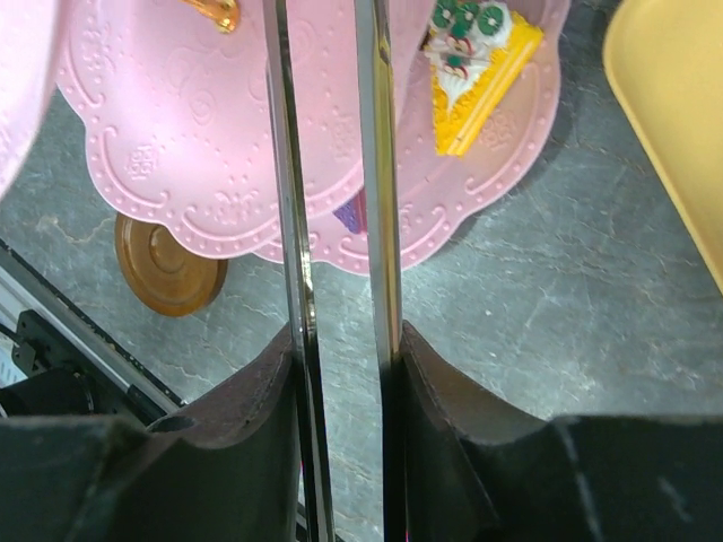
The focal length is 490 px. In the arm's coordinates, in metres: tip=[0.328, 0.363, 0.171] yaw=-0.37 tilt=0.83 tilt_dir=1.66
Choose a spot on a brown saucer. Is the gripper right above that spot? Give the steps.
Brown saucer: pixel (176, 279)
Going straight down, the gripper lands at: (466, 262)
Offset right in the picture ~ -0.225 m
Offset up in the picture ~ -0.024 m
Picture right, in the arm's axes = (cos(yaw), sin(yaw)) = (cos(-0.37), sin(-0.37)) = (0.932, -0.362)
Picture up, in the arm's axes = (-sin(yaw), cos(yaw)) = (0.362, 0.932)
Move = offset right * picture right + offset up * picture up = -0.225 * (0.932, -0.362) + (-0.024) * (0.362, 0.932) = (-0.218, 0.059) m
Target = tip + move = (0.328, 0.363) + (-0.218, 0.059) = (0.110, 0.422) m
Length of the move = sqrt((-0.218)**2 + 0.059**2) = 0.226 m
Lined up (within 0.02 m)? 0.226 >= 0.02, so no
